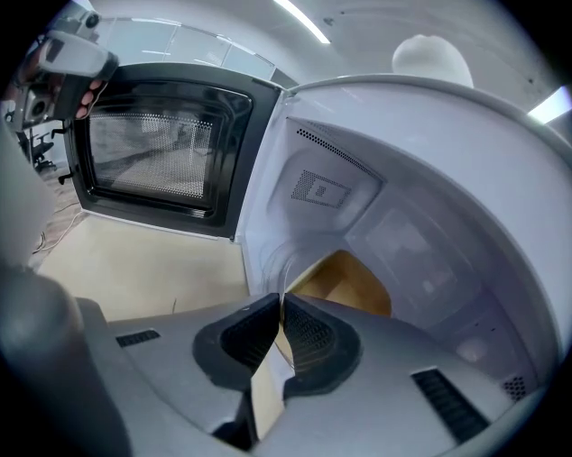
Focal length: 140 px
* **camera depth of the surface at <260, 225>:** 8.9 in.
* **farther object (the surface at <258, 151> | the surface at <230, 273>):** The surface at <230, 273>.
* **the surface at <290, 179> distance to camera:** 7.9 in.
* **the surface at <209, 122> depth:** 4.8 in.
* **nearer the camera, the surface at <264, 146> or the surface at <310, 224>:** The surface at <264, 146>.
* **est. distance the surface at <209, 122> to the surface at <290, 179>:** 5.3 in.
